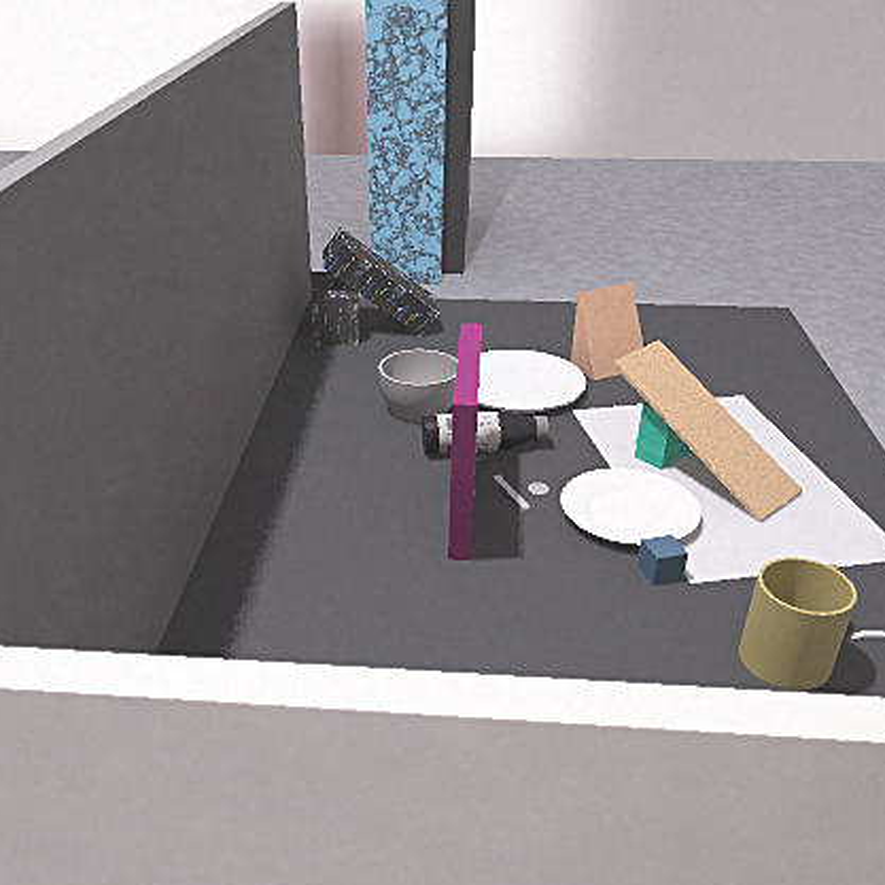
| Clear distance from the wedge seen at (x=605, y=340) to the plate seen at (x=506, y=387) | 19 millimetres |
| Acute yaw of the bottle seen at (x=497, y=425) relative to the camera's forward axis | 81 degrees |
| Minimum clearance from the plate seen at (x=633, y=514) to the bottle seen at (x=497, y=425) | 80 millimetres |
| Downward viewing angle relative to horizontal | 30 degrees |
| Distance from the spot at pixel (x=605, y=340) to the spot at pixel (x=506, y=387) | 156 millimetres |
